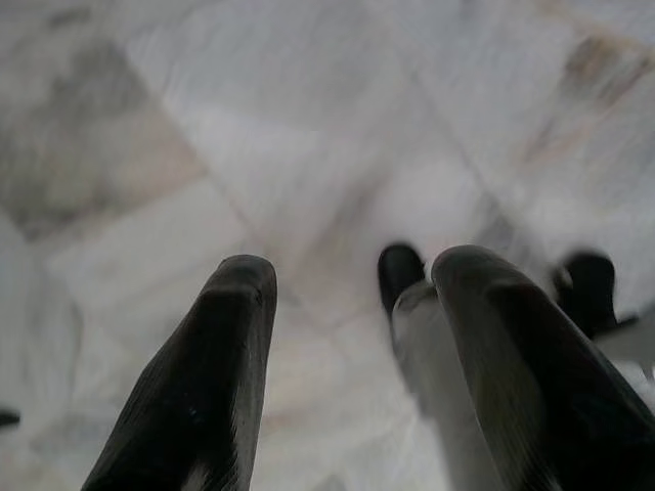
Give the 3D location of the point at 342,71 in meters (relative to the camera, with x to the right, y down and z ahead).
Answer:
(0.016, -0.253, 0.605)

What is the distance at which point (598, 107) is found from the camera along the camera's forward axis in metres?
0.60

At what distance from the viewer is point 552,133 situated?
606 mm

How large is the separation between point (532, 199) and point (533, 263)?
9.5 centimetres

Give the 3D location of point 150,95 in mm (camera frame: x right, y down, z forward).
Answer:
(-267, -222, 615)

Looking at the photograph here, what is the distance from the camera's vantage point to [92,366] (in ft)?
2.17

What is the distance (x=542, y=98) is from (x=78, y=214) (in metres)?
0.72

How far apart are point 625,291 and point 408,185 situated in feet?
1.20

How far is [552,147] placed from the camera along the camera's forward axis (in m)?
0.61

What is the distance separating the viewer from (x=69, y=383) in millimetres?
669

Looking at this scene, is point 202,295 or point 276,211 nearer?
point 202,295

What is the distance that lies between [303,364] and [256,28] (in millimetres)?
506

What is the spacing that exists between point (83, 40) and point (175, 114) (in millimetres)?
175

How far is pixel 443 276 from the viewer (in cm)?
10.2

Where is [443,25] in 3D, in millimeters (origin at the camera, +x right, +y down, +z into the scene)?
(161, -316, 595)

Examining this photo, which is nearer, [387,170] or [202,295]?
[202,295]

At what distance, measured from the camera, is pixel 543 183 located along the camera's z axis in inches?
24.14

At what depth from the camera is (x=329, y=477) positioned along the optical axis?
0.66m

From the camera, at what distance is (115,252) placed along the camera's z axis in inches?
25.12

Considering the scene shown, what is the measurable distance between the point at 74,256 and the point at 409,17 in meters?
0.62
